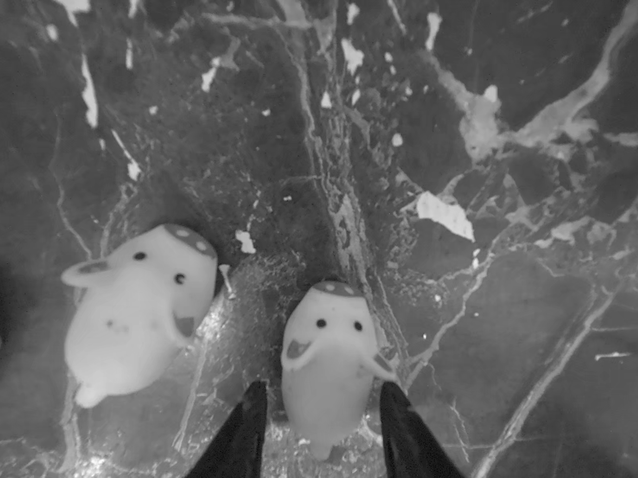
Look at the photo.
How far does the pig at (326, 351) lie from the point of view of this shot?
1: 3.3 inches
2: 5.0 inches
1
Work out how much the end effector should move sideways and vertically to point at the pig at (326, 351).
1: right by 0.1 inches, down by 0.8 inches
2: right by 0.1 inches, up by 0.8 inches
2
